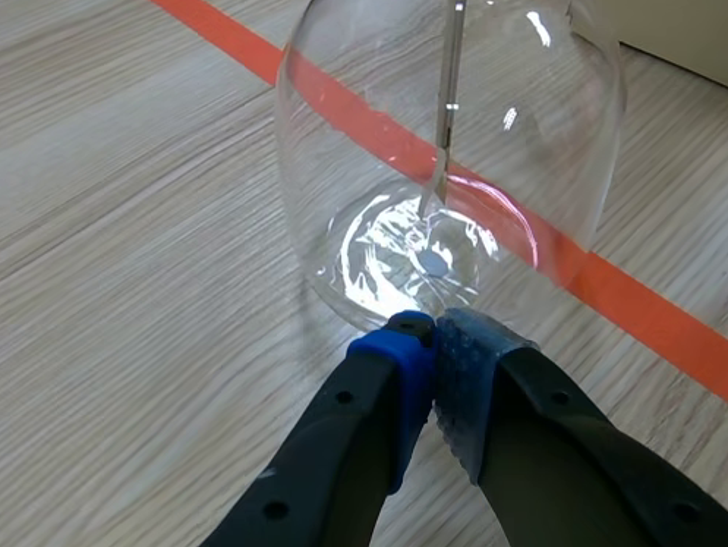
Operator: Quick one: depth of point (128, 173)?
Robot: approximately 23.4 cm
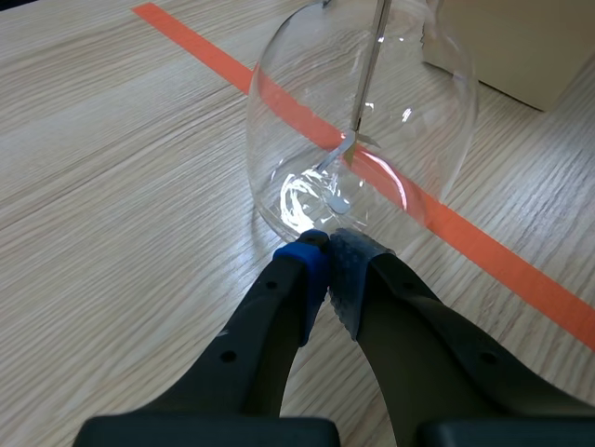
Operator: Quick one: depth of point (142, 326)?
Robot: approximately 15.4 cm
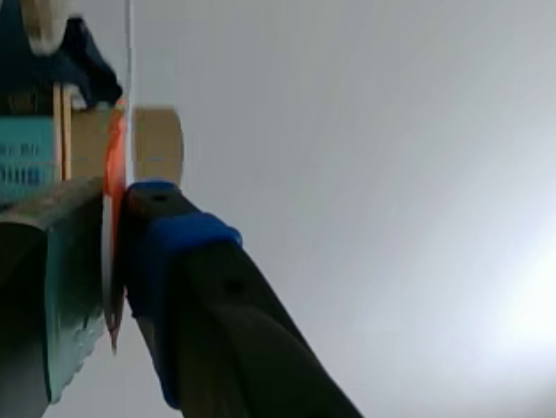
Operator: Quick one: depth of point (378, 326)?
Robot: approximately 166.4 cm
